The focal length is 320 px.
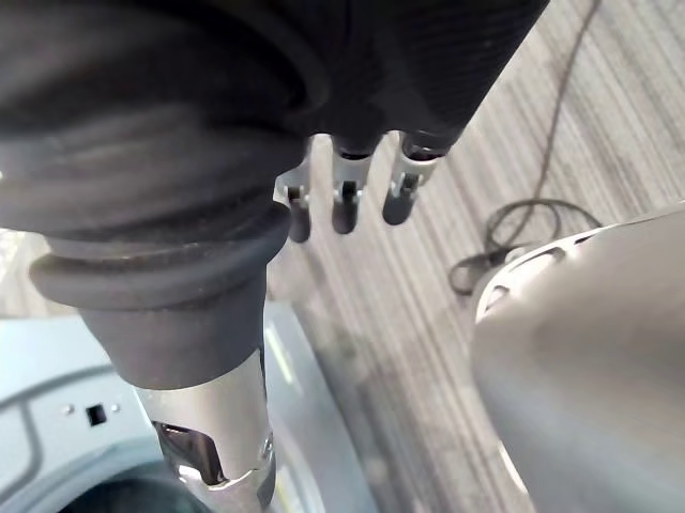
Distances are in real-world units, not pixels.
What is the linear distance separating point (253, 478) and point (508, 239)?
22.31 inches

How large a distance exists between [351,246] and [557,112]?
0.40 meters

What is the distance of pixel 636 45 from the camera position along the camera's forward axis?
0.49m

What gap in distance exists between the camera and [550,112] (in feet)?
1.72

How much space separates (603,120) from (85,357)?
0.74 m

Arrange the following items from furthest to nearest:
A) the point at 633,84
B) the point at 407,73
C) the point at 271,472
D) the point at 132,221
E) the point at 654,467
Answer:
the point at 633,84 > the point at 654,467 > the point at 271,472 > the point at 407,73 > the point at 132,221

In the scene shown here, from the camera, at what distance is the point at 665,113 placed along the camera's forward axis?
473 millimetres

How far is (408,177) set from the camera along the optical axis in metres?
0.16

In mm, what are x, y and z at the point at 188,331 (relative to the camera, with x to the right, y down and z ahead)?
(-27, 12, 60)

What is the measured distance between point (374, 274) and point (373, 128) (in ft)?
1.77

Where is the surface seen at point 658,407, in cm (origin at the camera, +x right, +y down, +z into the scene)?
(13.7, 5.8, 13.3)

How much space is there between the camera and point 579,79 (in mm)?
512

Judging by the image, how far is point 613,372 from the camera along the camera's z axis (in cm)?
15.5

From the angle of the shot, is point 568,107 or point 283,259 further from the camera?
point 283,259

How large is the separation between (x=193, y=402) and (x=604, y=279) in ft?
0.73

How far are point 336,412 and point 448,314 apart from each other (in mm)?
264

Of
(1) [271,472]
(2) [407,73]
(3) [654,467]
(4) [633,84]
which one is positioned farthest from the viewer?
(4) [633,84]

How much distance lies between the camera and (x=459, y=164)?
0.57 meters

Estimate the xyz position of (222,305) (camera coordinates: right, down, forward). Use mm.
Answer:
(-21, 7, 62)

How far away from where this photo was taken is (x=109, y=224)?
4.7 centimetres

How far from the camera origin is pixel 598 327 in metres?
0.17

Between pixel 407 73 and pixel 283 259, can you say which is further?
pixel 283 259
